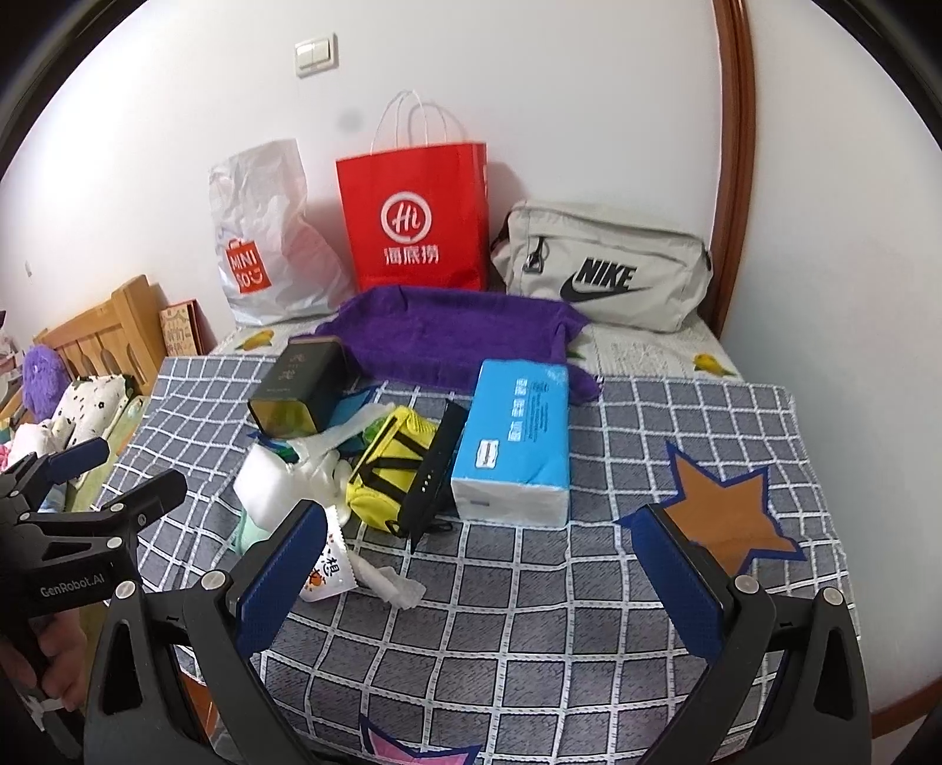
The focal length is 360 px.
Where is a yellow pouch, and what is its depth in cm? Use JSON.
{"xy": [384, 474], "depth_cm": 28.9}
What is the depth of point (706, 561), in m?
0.069
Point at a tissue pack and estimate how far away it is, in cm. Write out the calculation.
Position in the image: (511, 463)
Opposite edges: (461, 441), (568, 445)
Span in the image = sqrt((568 - 461)**2 + (445 - 441)**2) = 107 px
True span ~ 8.5 cm
Depth = focal length * true span / span in the image = 360 * 8.5 / 107 = 28.6 cm
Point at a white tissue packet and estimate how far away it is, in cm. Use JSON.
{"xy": [331, 577], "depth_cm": 22.2}
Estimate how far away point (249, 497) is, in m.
0.247
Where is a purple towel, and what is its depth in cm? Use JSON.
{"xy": [420, 336], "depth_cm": 51.8}
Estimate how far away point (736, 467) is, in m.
0.311
